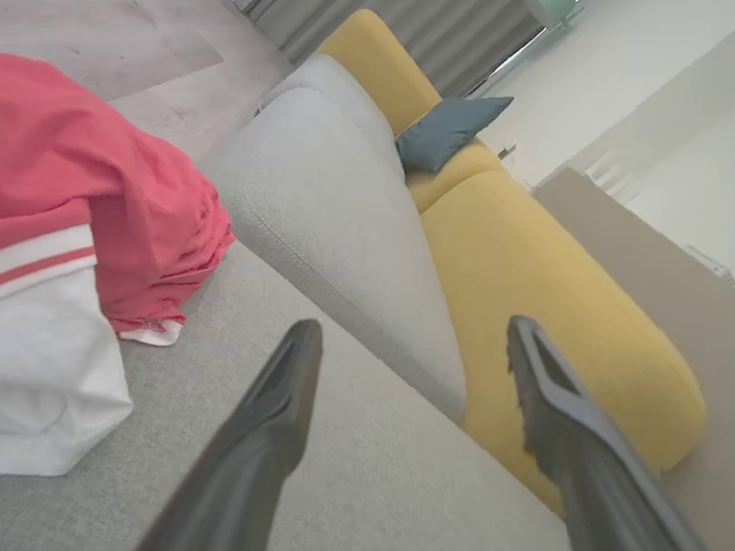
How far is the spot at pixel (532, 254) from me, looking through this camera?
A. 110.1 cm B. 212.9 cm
A.
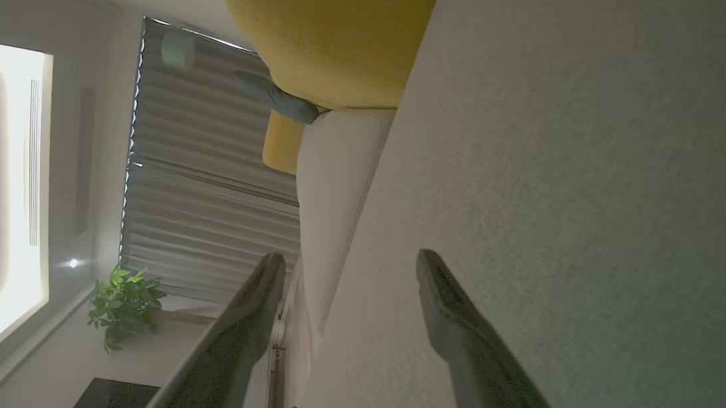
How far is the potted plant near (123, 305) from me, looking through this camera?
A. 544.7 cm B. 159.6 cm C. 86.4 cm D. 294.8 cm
D.
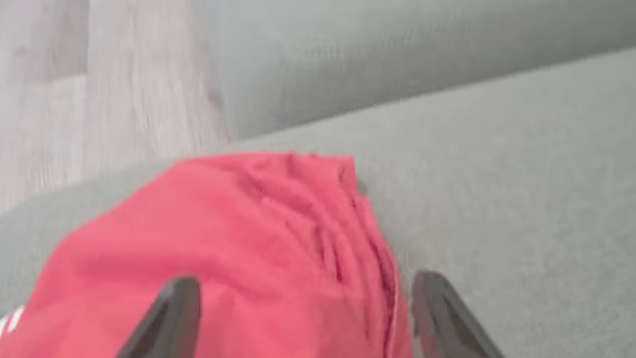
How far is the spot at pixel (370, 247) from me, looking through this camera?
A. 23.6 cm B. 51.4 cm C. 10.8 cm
A.
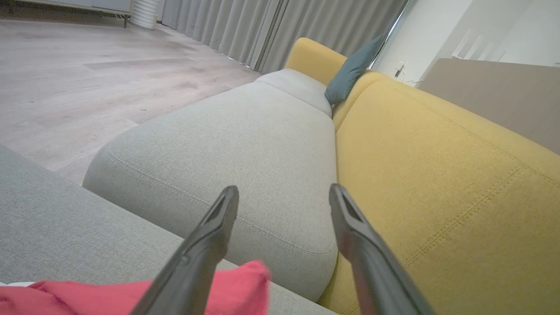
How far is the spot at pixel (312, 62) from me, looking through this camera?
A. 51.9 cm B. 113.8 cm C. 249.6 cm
C.
